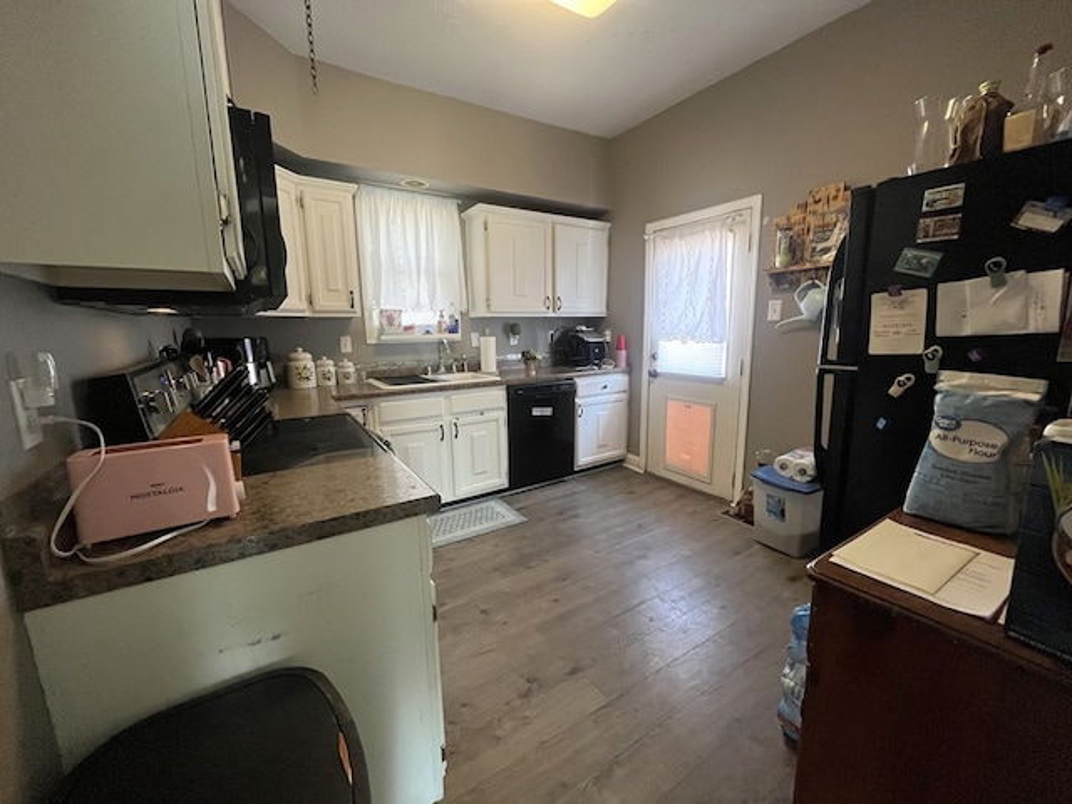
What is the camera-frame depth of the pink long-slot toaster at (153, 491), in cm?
77.2
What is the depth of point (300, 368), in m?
2.795
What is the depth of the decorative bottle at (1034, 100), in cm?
129.3
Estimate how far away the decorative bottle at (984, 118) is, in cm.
136.1
